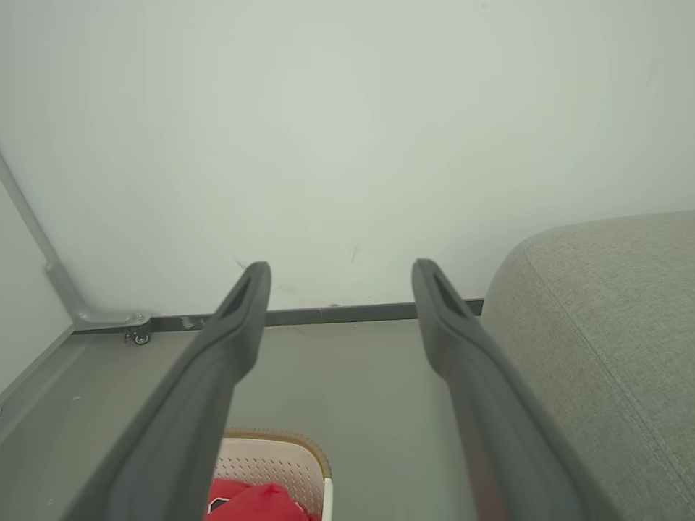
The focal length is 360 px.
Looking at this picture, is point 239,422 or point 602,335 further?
point 239,422

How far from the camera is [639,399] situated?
0.827 feet

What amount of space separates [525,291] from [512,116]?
371 mm

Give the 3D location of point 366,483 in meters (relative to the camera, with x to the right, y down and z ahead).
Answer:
(0.033, 0.361, 0.557)

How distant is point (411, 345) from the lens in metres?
0.812

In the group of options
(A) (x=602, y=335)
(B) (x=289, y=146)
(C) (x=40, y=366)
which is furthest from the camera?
(C) (x=40, y=366)

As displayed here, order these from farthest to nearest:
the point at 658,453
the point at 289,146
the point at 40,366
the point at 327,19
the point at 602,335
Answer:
the point at 40,366
the point at 289,146
the point at 327,19
the point at 602,335
the point at 658,453

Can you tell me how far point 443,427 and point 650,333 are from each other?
42.9 centimetres

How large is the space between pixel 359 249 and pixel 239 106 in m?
0.368

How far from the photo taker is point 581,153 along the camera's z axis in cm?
66.6

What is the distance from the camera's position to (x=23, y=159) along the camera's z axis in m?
0.775

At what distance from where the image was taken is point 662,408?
0.238m

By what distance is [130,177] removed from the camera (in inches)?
30.27

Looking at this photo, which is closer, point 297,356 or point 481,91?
point 481,91

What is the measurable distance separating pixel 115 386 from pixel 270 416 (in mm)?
419

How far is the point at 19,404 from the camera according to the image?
0.742 m

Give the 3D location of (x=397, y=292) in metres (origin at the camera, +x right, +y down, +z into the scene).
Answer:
(0.118, 0.075, 0.849)

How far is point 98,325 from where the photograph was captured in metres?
0.901

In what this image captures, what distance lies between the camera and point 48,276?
86.1 centimetres

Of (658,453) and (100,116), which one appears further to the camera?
(100,116)

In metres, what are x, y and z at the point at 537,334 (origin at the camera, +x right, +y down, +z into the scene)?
(0.194, 0.076, 0.373)

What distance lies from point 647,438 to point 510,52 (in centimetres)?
58.0

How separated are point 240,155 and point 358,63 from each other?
0.277 m
